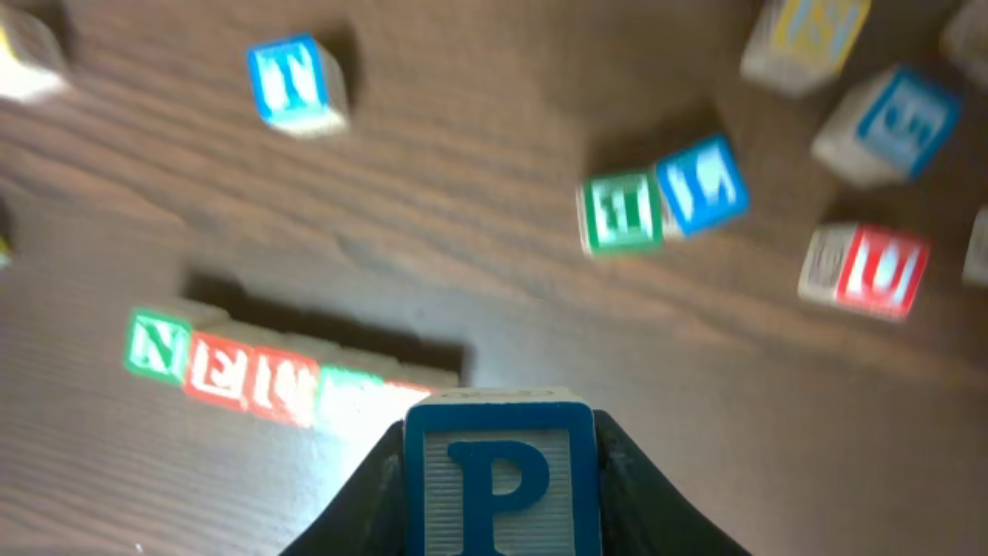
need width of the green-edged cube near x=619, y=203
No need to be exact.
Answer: About 3 cm
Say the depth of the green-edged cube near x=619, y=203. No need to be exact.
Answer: About 21 cm
